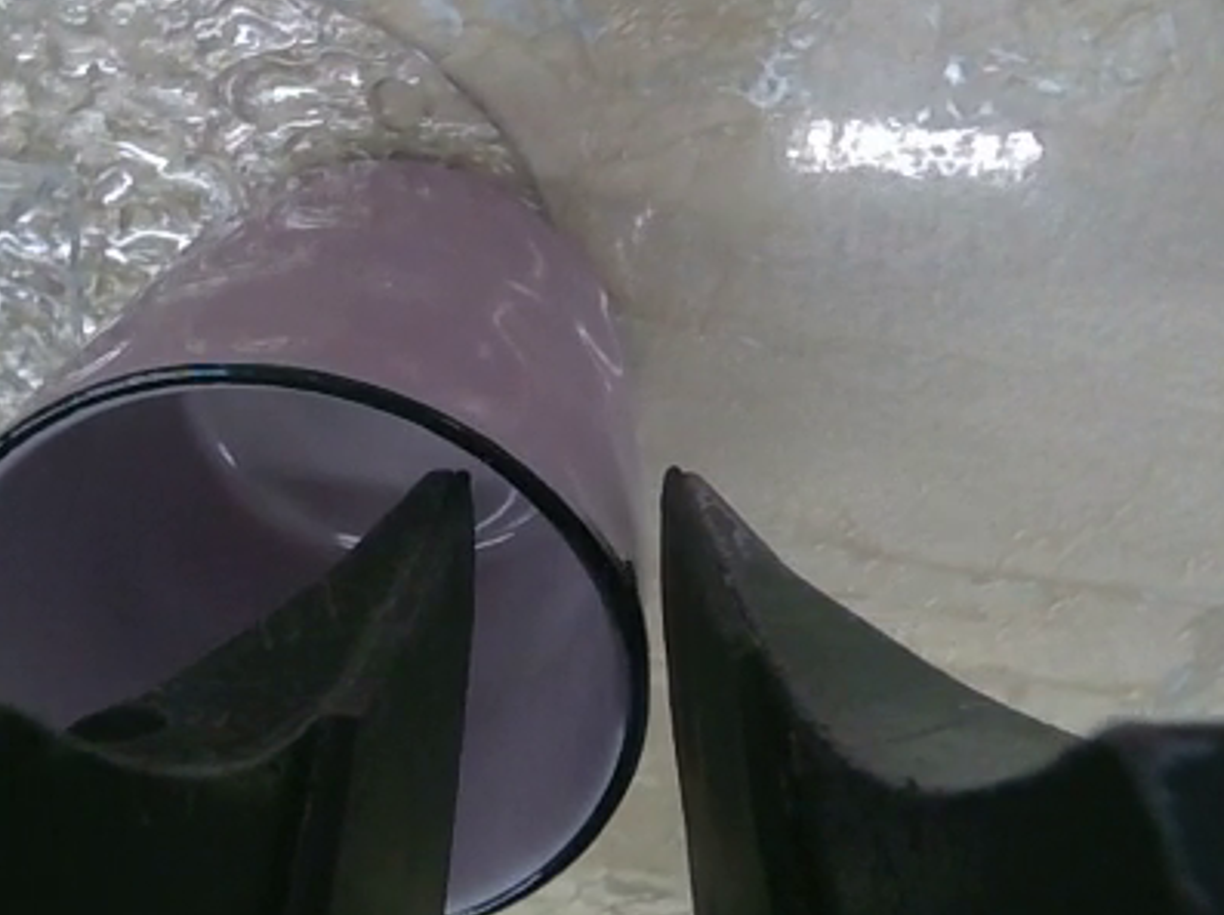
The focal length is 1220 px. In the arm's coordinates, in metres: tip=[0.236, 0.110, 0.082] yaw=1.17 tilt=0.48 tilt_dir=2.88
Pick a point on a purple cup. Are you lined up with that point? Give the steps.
Purple cup: at (399, 318)
Going straight down, the gripper lands at: (573, 443)
Offset right in the picture ≈ -0.019 m
Offset up in the picture ≈ 0.022 m
Picture right, in the arm's axes = (cos(yaw), sin(yaw)) = (cos(1.17), sin(1.17)) = (0.390, 0.921)
Picture up, in the arm's axes = (-sin(yaw), cos(yaw)) = (-0.921, 0.390)
Move = offset right × picture right + offset up × picture up = -0.019 × (0.390, 0.921) + 0.022 × (-0.921, 0.390) = (-0.028, -0.009) m
Target = tip + move = (0.236, 0.110) + (-0.028, -0.009) = (0.208, 0.101) m
Distance to move = √((-0.028)² + (-0.009)²) = 0.029 m
Lined up (within 0.02 m)? 0.029 ≥ 0.02, so no
